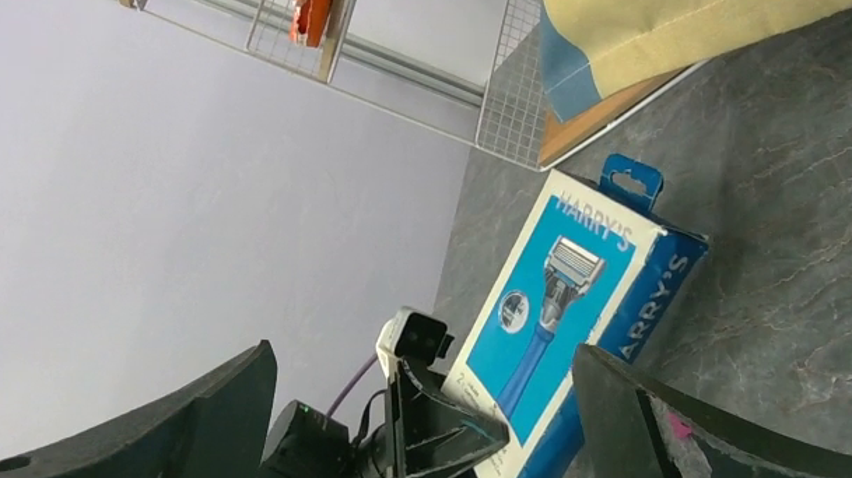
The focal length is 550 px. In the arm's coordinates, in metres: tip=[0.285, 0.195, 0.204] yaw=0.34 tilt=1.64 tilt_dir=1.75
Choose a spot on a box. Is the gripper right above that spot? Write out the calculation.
Box: pixel (593, 273)
Spot straight below the gripper: right of the image
Offset right in the image ~ -0.033 m
Offset up in the image ~ 0.132 m
Image right, in the arm's axes = (cos(yaw), sin(yaw)) = (cos(0.34), sin(0.34)) = (0.943, 0.333)
Image up, in the arm's axes = (-sin(yaw), cos(yaw)) = (-0.333, 0.943)
Move = offset right * image right + offset up * image up = -0.033 * (0.943, 0.333) + 0.132 * (-0.333, 0.943) = (-0.075, 0.113) m
Goal = tip + move = (0.285, 0.195) + (-0.075, 0.113) = (0.210, 0.308) m
Distance to move = sqrt((-0.075)**2 + 0.113**2) = 0.136 m
Lined up (within 0.02 m)? 0.136 >= 0.02, so no
